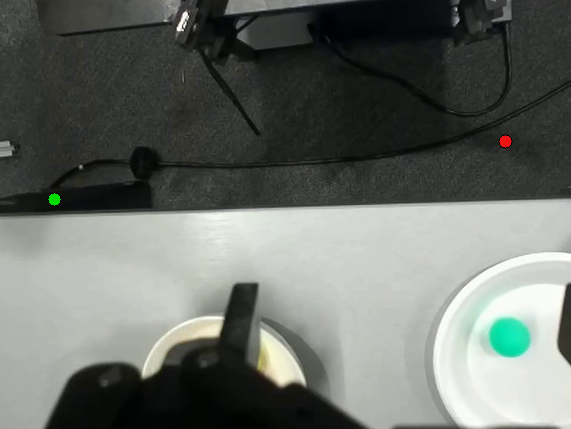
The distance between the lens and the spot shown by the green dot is 118 cm.
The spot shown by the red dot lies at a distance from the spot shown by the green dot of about 98 cm.
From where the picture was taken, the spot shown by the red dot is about 124 cm away.
